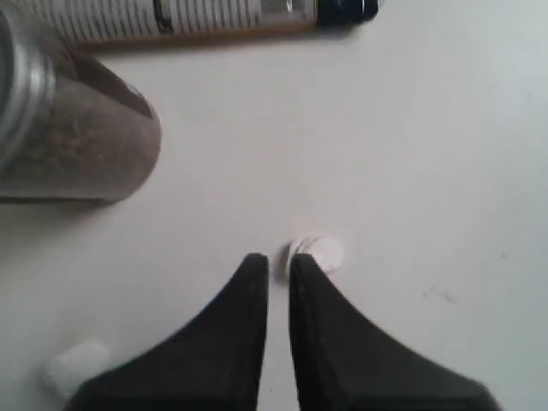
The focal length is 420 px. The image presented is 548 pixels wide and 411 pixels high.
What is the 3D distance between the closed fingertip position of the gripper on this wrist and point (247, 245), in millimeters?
115

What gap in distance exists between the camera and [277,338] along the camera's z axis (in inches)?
9.08

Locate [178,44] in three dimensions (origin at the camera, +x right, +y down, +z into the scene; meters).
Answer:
(-0.055, -0.083, 0.246)

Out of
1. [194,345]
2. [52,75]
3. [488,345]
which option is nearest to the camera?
[194,345]

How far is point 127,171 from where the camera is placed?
211mm

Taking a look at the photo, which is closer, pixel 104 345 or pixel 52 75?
pixel 52 75

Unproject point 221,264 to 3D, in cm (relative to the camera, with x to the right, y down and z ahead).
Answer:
(-2.9, 4.2, 23.4)

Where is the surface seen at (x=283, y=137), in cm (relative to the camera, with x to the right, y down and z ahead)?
(0.6, -2.9, 23.9)

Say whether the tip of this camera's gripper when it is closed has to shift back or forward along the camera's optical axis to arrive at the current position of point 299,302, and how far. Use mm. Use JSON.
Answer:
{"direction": "back", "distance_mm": 29}

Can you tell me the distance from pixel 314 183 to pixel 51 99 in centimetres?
13.9

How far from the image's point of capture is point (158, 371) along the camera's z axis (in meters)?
0.060

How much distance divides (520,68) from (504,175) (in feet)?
0.197

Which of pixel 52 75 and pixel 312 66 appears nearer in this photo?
pixel 52 75

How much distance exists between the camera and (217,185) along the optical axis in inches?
9.38

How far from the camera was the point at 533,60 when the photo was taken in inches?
9.17

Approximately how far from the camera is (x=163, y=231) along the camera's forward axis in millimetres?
237

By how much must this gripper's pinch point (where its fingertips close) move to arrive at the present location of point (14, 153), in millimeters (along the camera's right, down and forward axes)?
(-81, -44, 11)

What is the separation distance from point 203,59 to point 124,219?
0.336ft

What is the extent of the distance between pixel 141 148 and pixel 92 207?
53 millimetres

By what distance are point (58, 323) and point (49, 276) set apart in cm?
2.7

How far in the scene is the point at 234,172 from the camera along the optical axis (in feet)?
0.783

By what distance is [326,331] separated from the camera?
0.249 ft

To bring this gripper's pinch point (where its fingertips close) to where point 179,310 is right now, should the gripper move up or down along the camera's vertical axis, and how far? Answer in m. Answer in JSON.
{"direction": "down", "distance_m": 0.033}

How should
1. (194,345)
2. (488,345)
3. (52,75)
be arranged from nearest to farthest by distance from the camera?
1. (194,345)
2. (52,75)
3. (488,345)

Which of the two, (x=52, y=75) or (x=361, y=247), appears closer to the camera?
(x=52, y=75)

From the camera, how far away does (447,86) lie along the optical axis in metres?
0.235

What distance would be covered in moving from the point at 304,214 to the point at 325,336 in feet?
0.530
